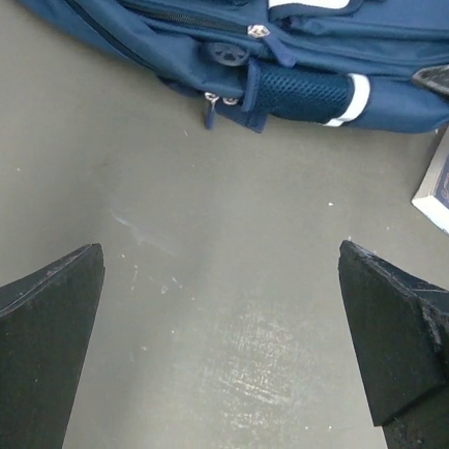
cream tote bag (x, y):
no cream tote bag in this image
lateral move to align with the student bag located at 315,25:
right 7 cm
